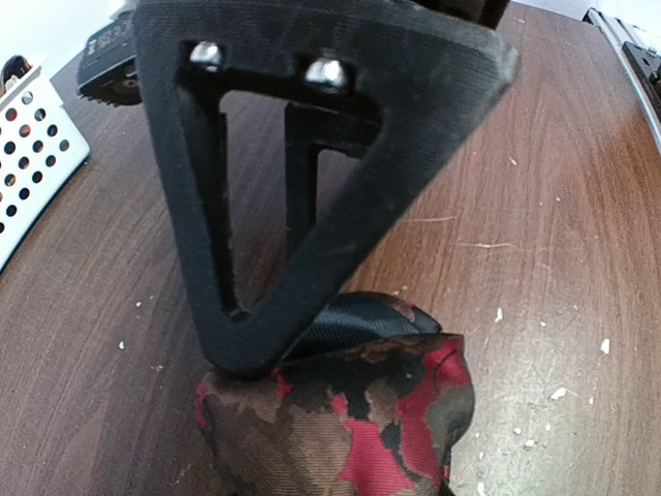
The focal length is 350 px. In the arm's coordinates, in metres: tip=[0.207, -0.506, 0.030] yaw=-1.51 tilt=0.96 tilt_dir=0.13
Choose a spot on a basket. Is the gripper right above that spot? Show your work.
Basket: pixel (44, 149)
Going straight down, the gripper lands at: (343, 438)
Offset right in the picture: about -0.203 m
Offset up in the picture: about 0.147 m
Picture right, in the arm's axes = (cos(yaw), sin(yaw)) = (cos(-1.51), sin(-1.51)) = (0.061, -0.998)
Picture up, in the arm's axes = (-sin(yaw), cos(yaw)) = (0.998, 0.061)
Move = offset right * picture right + offset up * picture up = -0.203 * (0.061, -0.998) + 0.147 * (0.998, 0.061) = (0.134, 0.212) m
Target = tip + move = (0.207, -0.506) + (0.134, 0.212) = (0.341, -0.294) m
Distance to move = sqrt(0.134^2 + 0.212^2) = 0.251 m
Lined up (within 0.02 m)? 0.251 >= 0.02, so no
